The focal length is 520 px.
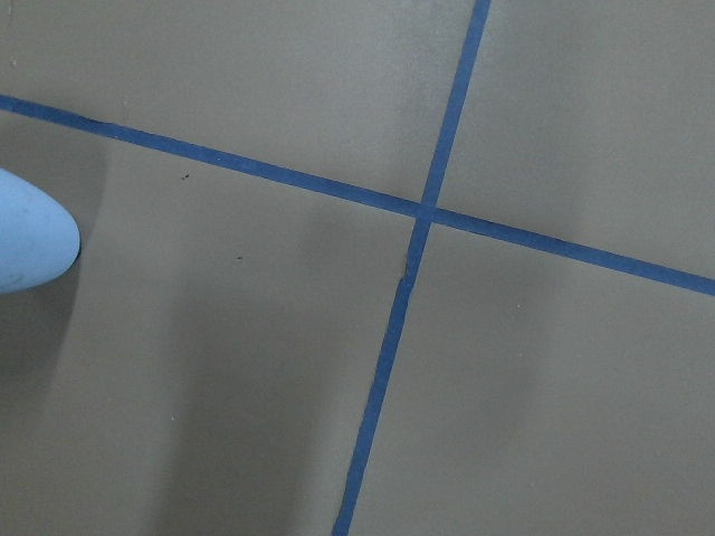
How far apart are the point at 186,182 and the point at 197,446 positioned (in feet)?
0.565

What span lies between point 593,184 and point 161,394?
31.2 centimetres

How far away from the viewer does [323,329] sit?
33.5 centimetres

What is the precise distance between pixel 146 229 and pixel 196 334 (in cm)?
7.7

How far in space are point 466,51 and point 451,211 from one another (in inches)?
4.22

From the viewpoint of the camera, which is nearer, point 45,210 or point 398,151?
point 45,210

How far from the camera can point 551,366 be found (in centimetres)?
33.1

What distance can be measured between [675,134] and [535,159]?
0.092m

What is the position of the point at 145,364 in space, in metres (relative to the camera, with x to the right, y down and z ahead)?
(-0.139, 0.064, 0.337)

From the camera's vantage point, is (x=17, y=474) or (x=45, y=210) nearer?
(x=45, y=210)

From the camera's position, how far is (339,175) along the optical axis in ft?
1.117

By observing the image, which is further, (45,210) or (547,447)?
(547,447)

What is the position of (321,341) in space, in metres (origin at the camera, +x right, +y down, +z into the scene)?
(-0.024, 0.049, 0.335)

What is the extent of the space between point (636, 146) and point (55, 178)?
384 mm

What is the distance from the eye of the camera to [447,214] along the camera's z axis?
337mm

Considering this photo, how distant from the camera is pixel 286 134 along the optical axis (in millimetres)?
343

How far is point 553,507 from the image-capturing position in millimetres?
326

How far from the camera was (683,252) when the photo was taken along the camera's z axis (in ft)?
1.091

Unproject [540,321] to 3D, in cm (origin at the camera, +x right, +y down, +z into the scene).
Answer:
(11.7, 3.5, 33.2)

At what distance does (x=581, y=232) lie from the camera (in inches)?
13.17

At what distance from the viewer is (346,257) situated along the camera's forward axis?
1.107 feet
